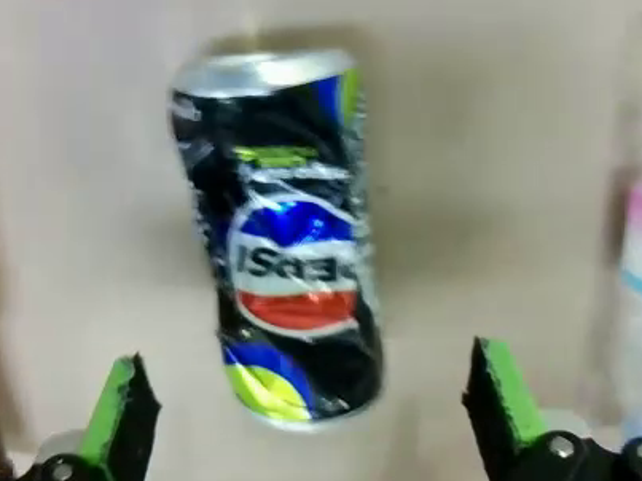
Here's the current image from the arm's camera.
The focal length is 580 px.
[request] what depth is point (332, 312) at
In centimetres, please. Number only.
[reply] 16.3
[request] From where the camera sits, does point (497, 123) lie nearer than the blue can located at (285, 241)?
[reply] No
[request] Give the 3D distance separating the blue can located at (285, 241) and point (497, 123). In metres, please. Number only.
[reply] 0.083
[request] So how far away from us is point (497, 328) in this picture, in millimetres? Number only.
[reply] 212
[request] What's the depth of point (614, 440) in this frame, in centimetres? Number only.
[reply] 23.4
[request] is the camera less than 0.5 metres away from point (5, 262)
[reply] Yes
